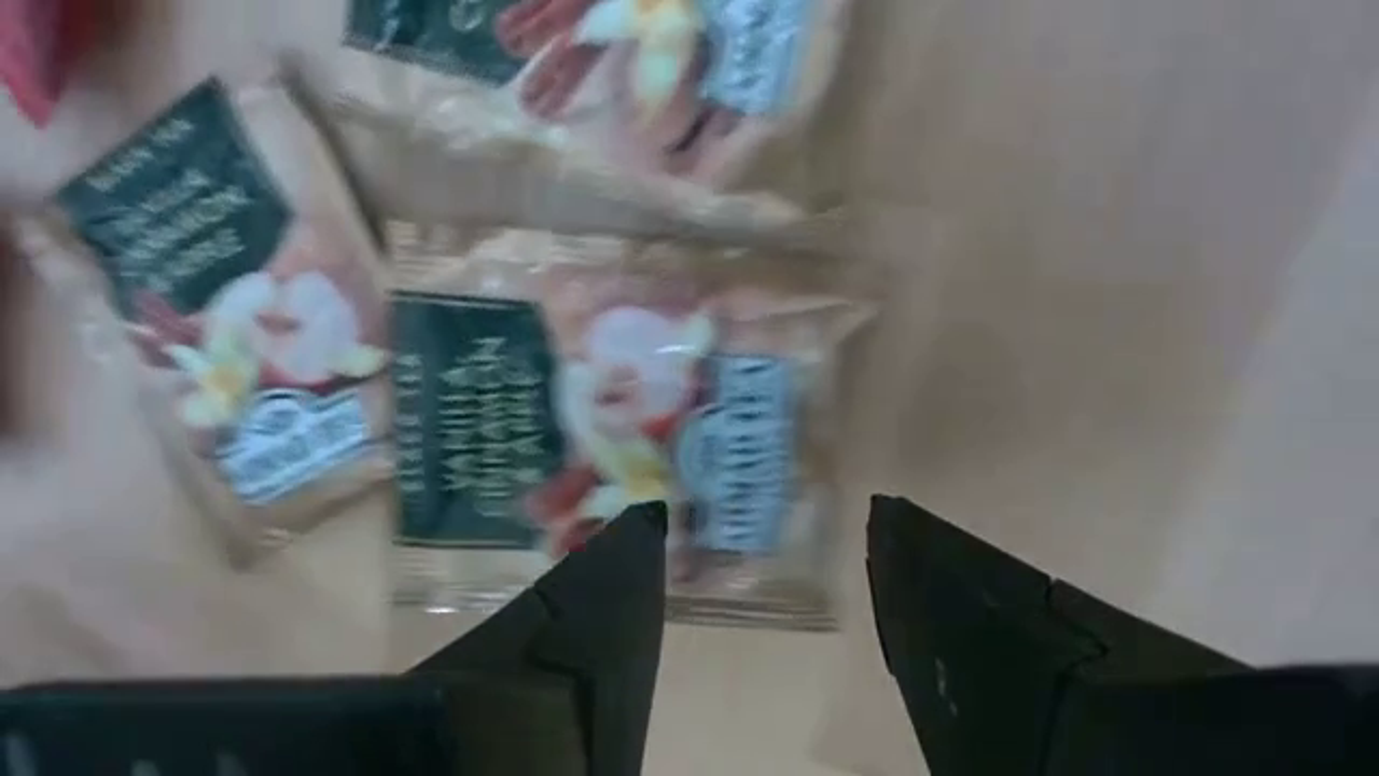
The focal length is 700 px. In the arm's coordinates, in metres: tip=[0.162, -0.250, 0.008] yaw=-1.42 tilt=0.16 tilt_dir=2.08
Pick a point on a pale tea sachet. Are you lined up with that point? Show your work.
Pale tea sachet: at (604, 440)
Going straight down, the gripper lands at: (764, 476)
Error right in the image ≈ -0.027 m
Error up in the image ≈ 0.006 m
Image right, in the arm's axes = (cos(yaw), sin(yaw)) = (cos(-1.42), sin(-1.42)) = (0.150, -0.989)
Image up, in the arm's axes = (-sin(yaw), cos(yaw)) = (0.989, 0.150)
Move = error right × image right + error up × image up = -0.027 × (0.150, -0.989) + 0.006 × (0.989, 0.150) = (0.002, 0.028) m
New position = tip + move = (0.162, -0.250) + (0.002, 0.028) = (0.164, -0.222) m
Distance to move = √(0.002² + 0.028²) = 0.028 m
Lined up (within 0.02 m)? 0.028 ≥ 0.02, so no
